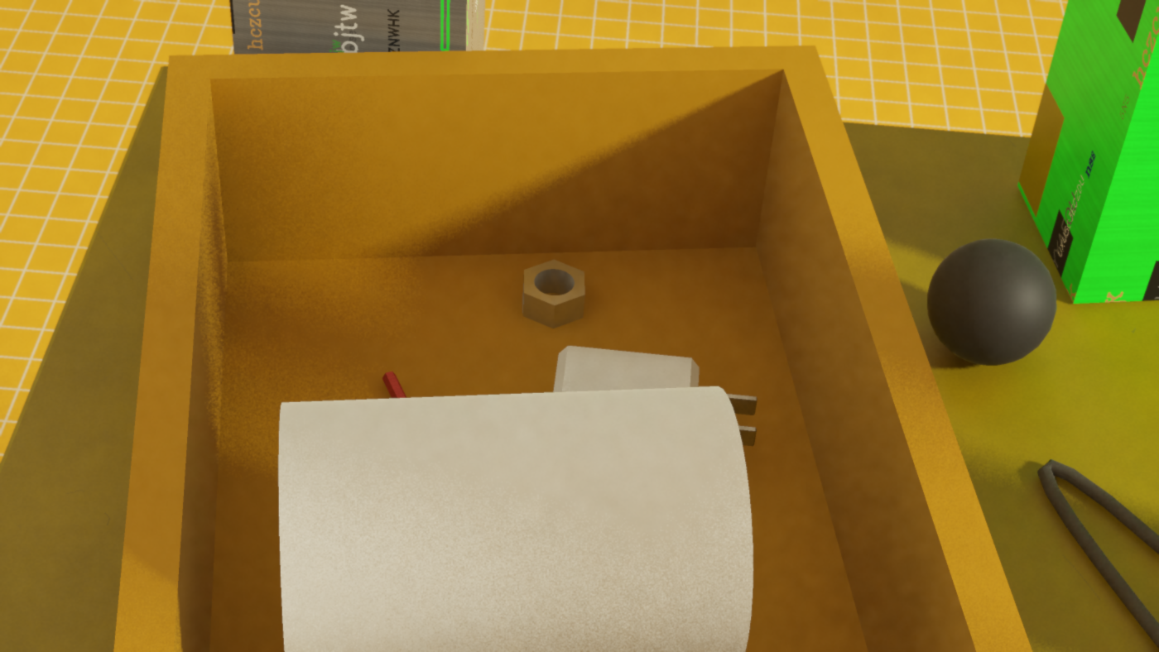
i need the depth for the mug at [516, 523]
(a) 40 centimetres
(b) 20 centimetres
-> a
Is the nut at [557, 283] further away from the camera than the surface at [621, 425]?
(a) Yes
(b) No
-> a
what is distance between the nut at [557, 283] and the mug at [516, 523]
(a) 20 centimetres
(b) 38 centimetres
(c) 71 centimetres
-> a
